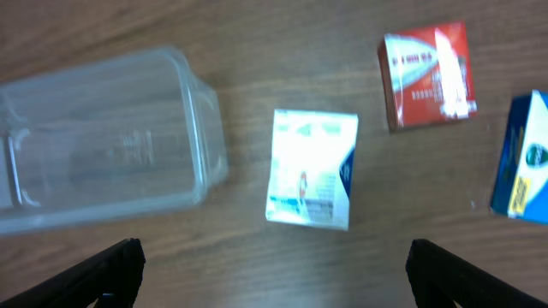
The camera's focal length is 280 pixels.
**Using the camera on my hand, how far up or down is the red box at pixel <423, 54> from where I point (centimeters)?**
up by 4.8

**Find: distance between gripper tips and the container at pixel <113, 154>. In centimeters, please.**
32.0

**How far away from the fingertips is the blue box at pixel <520, 193> (centimeters)?**
26.8

**Where does the red box at pixel <423, 54> sit, left or right, with respect to the gripper?**
right

**Quick check: fingertips to the red box at pixel <423, 54>, along the approach axis, how far (centimeters)?**
20.1

